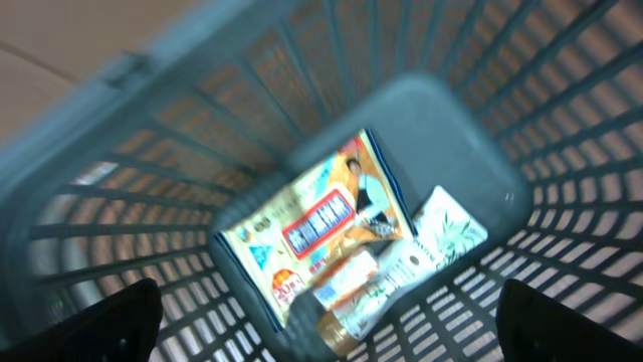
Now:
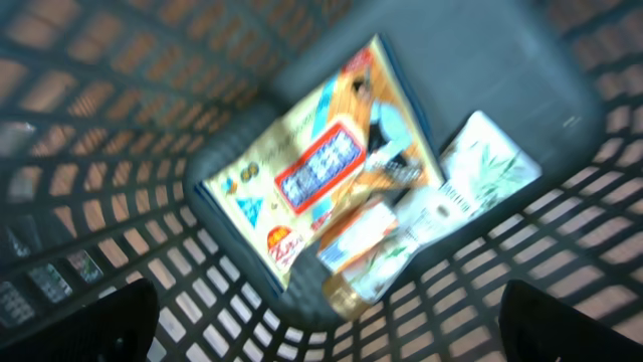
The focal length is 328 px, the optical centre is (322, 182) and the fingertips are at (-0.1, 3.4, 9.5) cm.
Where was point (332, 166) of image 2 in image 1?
[329, 221]
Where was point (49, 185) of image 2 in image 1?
[99, 216]
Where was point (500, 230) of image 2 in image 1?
[461, 279]
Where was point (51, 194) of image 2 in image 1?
[98, 224]
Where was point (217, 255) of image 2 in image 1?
[225, 296]
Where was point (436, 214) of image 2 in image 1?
[409, 263]
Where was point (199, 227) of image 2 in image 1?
[212, 270]
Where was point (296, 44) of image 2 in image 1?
[306, 131]
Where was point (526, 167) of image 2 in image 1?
[477, 229]
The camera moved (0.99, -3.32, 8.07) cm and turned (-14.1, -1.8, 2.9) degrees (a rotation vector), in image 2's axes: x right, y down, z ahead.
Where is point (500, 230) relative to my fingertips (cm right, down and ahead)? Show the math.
In image 1: (461, 279)
Lens distortion: small
Corrected for the turn = (461, 279) rotated by (14.1, 1.8, -2.9) degrees = (470, 189)
Shift in y = 189 - 230 = -41 px
Pixels from centre = 189 - 182 = 7 px
Depth = (focal length * move down - pixels from centre * move ahead) / shift = (328 * (-3.32) - 7 * 8.07) / (-41) = (-1088.96 - 56.49) / (-41) = -1145.45 / (-41) = 27.9 cm
Right of the camera: about 15.3 cm
Down from the camera: about 4.2 cm
Offset = (right, down, depth) - fingertips = (15.3, 4.2, 27.9) - (-0.1, 3.4, 9.5) = (15.4, 0.8, 18.4) cm
Is that point where the fingertips would close? no
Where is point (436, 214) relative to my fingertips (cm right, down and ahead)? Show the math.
In image 1: (409, 263)
Lens distortion: small
Corrected for the turn = (409, 263) rotated by (14.1, 1.8, -2.9) degrees = (419, 176)
Shift in y = 176 - 214 = -38 px
Pixels from centre = 176 - 182 = -6 px
Depth = (focal length * move down - pixels from centre * move ahead) / shift = (328 * (-3.32) - (-6) * 8.07) / (-38) = (-1088.96 - (-48.42)) / (-38) = -1040.54 / (-38) = 27.4 cm
Right of the camera = (x - centre x) * depth / focal length = (436 - 322) * 27.4 / 328 = 9.5 cm
Down from the camera = (y - centre y) * depth / focal length = (214 - 182) * 27.4 / 328 = 2.7 cm
Offset = (right, down, depth) - fingertips = (9.5, 2.7, 27.4) - (-0.1, 3.4, 9.5) = (9.6, -0.7, 17.9) cm
Is that point where the fingertips would close? no
